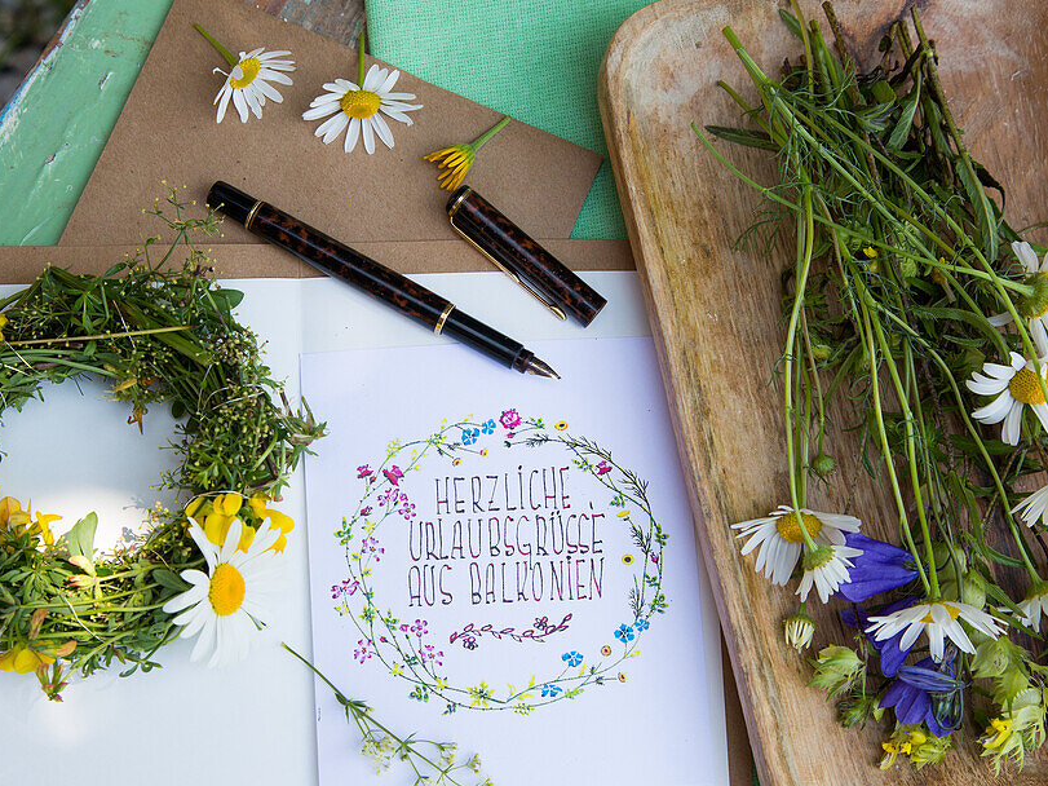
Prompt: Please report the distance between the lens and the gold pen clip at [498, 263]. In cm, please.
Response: 35.9

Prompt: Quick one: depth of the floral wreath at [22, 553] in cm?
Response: 31.6

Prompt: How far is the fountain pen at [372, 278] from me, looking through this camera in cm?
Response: 35.2

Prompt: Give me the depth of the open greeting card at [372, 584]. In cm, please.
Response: 35.4

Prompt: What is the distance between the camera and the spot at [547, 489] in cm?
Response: 35.7

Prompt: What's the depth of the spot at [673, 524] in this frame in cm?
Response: 35.6

